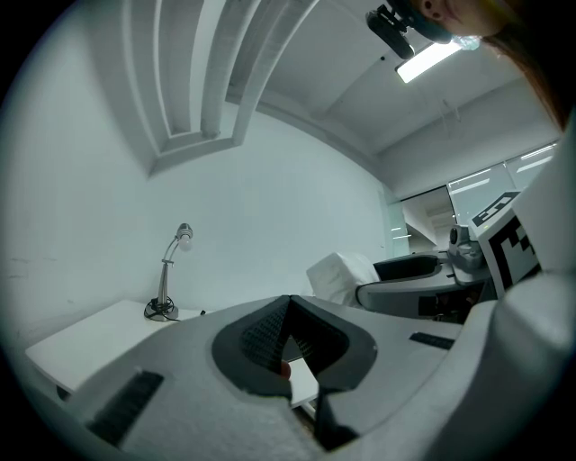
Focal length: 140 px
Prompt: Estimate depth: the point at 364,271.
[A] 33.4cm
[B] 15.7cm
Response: [B] 15.7cm

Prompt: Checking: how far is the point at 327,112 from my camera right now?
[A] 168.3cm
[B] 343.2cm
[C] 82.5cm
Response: [A] 168.3cm

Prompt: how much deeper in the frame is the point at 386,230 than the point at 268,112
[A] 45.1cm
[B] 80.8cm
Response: [A] 45.1cm

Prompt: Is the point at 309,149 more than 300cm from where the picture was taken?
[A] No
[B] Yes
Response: [A] No

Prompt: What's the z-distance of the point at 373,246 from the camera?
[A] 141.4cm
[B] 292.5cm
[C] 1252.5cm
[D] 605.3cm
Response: [A] 141.4cm

